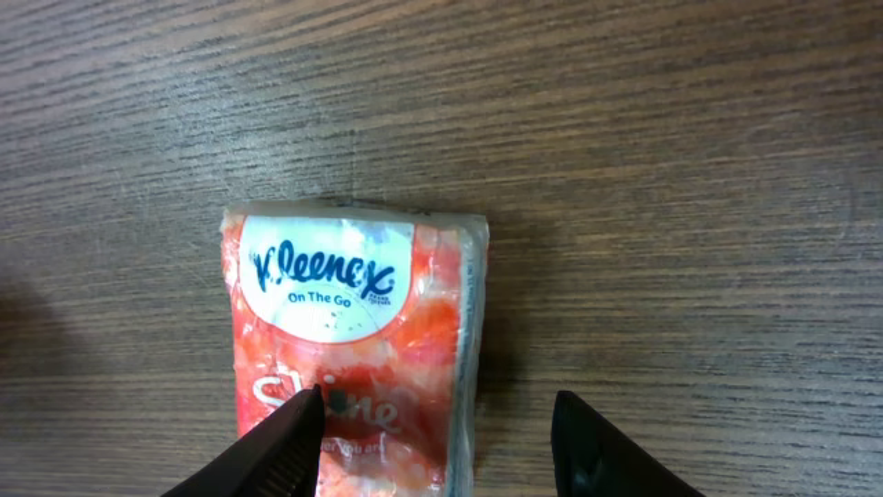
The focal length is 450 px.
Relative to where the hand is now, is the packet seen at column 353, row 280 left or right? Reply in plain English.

It's left for the packet seen at column 353, row 280.

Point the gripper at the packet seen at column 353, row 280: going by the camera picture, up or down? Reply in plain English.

Up, in the camera frame.

